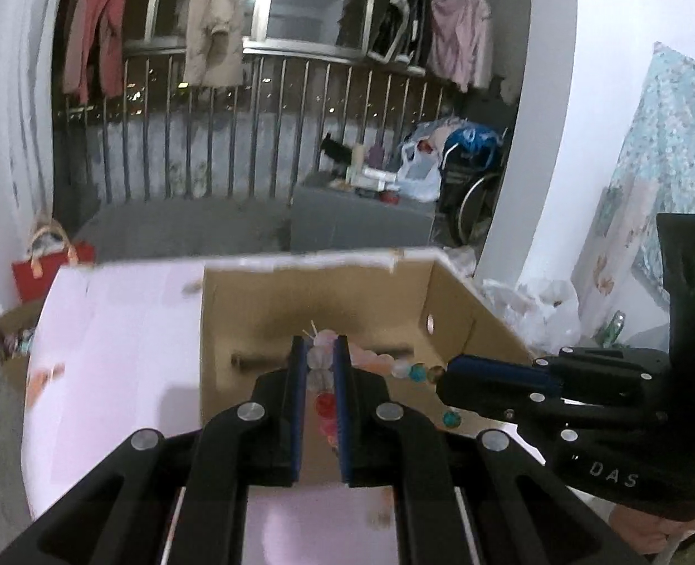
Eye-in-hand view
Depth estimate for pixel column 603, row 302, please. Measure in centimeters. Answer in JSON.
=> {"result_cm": 128.8}
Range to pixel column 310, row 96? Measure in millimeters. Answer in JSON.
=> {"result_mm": 2042}
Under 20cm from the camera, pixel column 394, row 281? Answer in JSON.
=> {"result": false}
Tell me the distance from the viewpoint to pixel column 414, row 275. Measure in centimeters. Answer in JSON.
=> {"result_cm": 45.5}
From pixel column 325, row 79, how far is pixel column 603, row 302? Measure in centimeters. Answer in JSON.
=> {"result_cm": 211.1}
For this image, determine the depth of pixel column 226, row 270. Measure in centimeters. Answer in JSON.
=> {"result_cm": 36.4}
